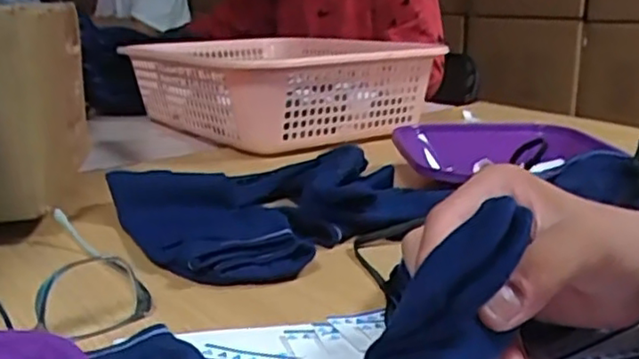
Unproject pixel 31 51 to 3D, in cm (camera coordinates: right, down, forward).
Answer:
(-19.1, -8.5, 43.9)

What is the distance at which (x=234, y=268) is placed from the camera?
396 mm

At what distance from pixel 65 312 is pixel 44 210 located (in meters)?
0.11

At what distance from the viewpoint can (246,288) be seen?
391 millimetres

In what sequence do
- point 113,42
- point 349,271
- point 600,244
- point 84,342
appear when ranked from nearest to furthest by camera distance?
point 600,244, point 84,342, point 349,271, point 113,42

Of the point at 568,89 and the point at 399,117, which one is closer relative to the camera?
the point at 399,117

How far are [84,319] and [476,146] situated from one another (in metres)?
0.41

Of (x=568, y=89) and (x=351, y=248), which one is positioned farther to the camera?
(x=568, y=89)

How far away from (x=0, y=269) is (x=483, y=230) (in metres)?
0.32

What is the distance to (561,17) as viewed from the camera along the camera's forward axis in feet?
7.66

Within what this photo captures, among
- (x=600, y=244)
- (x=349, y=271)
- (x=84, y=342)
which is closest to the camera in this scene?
(x=600, y=244)

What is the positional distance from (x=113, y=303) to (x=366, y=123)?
16.39 inches

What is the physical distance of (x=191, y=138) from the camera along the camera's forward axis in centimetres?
76.5

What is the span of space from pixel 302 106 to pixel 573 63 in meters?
1.94

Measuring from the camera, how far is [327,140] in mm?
706

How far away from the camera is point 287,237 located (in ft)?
1.34

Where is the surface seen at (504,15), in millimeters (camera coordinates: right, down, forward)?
(638, -567, 2281)

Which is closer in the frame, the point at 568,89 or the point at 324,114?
the point at 324,114

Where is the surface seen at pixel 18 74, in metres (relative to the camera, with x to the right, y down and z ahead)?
(-0.202, -0.071, 0.442)

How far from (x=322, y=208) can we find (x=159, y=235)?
111mm

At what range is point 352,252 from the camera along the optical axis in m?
0.45

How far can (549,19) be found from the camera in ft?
7.64

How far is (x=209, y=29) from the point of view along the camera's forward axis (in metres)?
1.32
